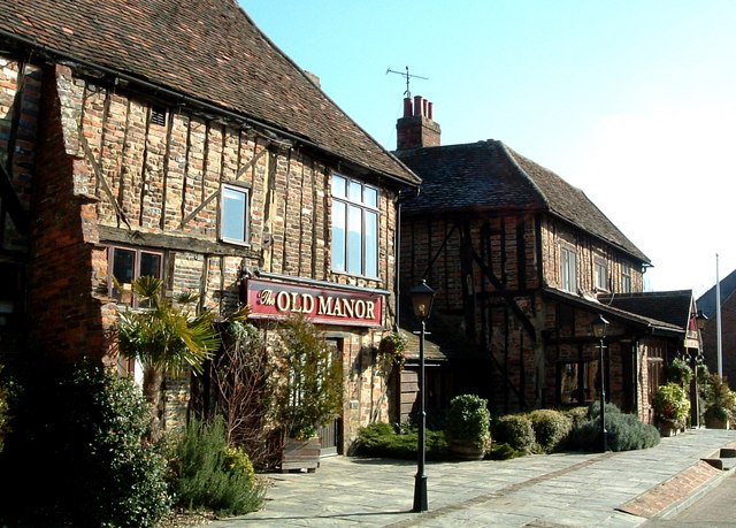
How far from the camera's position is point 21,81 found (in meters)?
10.5

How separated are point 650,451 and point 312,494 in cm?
991

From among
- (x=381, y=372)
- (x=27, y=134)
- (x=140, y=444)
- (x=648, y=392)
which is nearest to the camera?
(x=140, y=444)

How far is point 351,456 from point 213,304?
5.04 m

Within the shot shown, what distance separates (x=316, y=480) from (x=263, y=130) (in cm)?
637

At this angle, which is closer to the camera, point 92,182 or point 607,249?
point 92,182

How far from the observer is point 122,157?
11.4 metres

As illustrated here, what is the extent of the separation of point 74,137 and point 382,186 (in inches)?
332

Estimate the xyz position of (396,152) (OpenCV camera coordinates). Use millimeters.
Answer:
(1045, -4139, 27859)

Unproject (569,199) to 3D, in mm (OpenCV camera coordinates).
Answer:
(7392, -2359, 27500)

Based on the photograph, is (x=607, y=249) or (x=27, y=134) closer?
(x=27, y=134)

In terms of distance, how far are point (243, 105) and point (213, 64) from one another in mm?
1400

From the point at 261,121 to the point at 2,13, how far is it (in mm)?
4584

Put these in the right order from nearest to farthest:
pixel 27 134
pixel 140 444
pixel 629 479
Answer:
1. pixel 140 444
2. pixel 27 134
3. pixel 629 479

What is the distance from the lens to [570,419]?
60.3ft

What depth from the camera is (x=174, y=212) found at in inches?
476

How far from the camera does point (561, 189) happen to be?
28.3 metres

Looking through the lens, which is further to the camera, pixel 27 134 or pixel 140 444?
pixel 27 134

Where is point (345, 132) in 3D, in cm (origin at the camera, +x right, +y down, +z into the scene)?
(-52, -306, 1753)

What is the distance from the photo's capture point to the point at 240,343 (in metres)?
12.5

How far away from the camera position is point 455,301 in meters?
22.6

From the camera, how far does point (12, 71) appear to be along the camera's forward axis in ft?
34.2

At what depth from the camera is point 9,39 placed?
10234 millimetres
